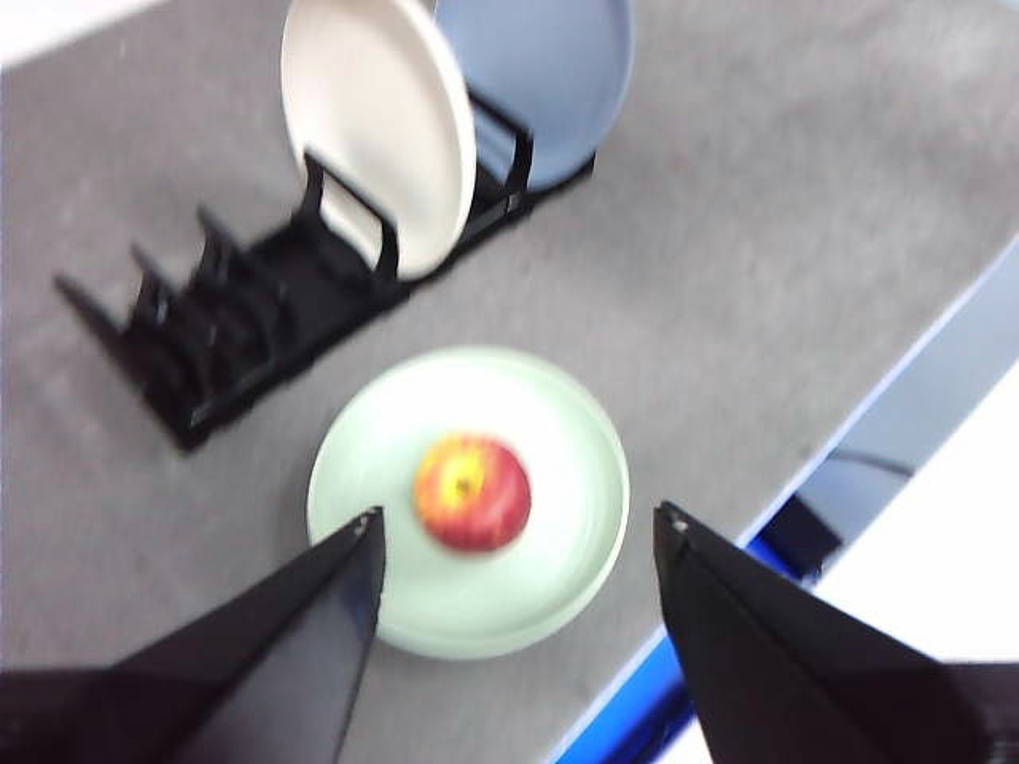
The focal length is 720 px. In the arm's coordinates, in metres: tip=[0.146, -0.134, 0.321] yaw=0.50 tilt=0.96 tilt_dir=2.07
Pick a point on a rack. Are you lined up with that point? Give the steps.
Rack: at (255, 319)
Spot straight below the gripper: (520, 763)
Error right in the picture ≈ -0.191 m
Error up in the picture ≈ 0.281 m
Picture right, in the arm's axes = (cos(yaw), sin(yaw)) = (cos(0.50), sin(0.50)) = (0.878, 0.479)
Picture up, in the arm's axes = (-sin(yaw), cos(yaw)) = (-0.479, 0.878)
Move = error right * picture right + error up * picture up = -0.191 * (0.878, 0.479) + 0.281 * (-0.479, 0.878) = (-0.302, 0.155) m
Goal = tip + move = (0.146, -0.134) + (-0.302, 0.155) = (-0.156, 0.021) m
Length of the move = sqrt((-0.302)^2 + 0.155^2) = 0.339 m
Lined up (within 0.02 m)? 0.339 >= 0.02, so no
